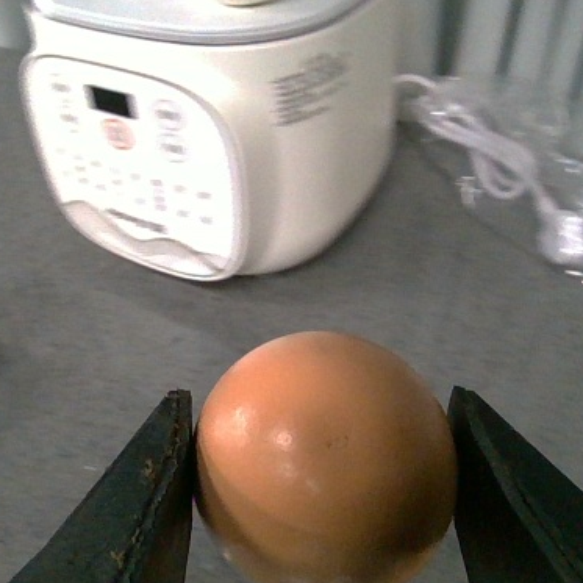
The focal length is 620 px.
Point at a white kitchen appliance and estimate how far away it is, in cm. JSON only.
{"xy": [208, 69], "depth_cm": 29.9}
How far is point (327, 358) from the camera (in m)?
0.092
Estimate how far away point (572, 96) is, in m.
0.485
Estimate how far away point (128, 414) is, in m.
0.343
